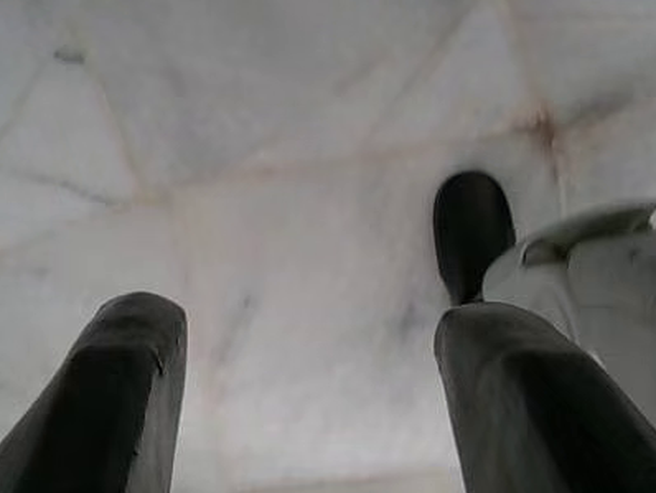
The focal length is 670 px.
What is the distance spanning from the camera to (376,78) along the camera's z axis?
0.638 meters

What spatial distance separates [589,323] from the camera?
0.795 feet

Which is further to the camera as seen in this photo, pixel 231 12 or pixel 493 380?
pixel 231 12

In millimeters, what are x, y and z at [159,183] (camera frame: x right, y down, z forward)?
(-167, -62, 655)

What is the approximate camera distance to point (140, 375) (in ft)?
0.228

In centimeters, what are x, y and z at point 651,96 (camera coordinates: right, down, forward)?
(28.6, -13.2, 63.0)

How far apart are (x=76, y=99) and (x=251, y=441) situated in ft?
1.258

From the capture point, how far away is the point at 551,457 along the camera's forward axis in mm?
66

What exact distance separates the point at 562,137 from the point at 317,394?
0.332 m

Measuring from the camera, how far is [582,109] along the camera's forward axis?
0.633m

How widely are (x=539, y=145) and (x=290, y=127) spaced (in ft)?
0.753

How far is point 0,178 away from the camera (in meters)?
0.668

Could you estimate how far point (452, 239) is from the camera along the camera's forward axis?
613 mm

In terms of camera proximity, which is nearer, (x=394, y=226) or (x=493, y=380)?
(x=493, y=380)

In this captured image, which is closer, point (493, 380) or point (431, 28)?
point (493, 380)

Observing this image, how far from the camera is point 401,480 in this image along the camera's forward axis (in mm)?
664

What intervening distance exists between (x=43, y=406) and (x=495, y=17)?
0.632m

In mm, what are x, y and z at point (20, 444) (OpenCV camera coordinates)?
(-29, 18, 60)

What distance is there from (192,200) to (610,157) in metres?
0.390

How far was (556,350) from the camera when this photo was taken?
77mm

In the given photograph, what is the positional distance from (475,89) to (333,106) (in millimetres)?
130
